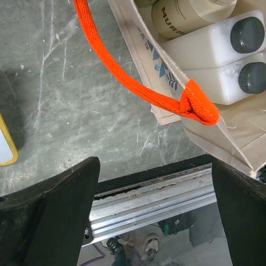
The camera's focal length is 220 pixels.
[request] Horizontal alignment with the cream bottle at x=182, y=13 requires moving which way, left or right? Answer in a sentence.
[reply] The side of the gripper that the cream bottle at x=182, y=13 is on is the right.
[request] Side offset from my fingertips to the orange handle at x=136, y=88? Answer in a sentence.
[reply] Measured left/right from the fingertips, the orange handle at x=136, y=88 sits 2.3cm to the left.
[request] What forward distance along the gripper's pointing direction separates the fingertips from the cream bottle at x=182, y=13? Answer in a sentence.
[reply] The forward offset of the cream bottle at x=182, y=13 from the gripper's fingertips along the gripper's axis is 20.7cm.
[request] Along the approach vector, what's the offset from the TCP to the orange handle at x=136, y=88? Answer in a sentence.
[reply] Along the gripper's pointing direction, the orange handle at x=136, y=88 lies ahead of the fingertips by 9.7cm.
